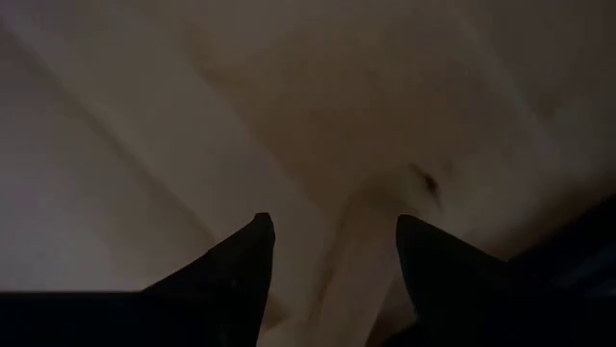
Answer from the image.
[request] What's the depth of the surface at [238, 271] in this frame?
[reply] The depth is 2.6 inches.
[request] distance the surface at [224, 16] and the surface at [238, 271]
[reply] About 3.8 inches apart.
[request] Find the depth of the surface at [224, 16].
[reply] Estimated at 4.7 inches.
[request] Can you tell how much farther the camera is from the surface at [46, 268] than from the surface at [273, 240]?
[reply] By about 2.0 inches.
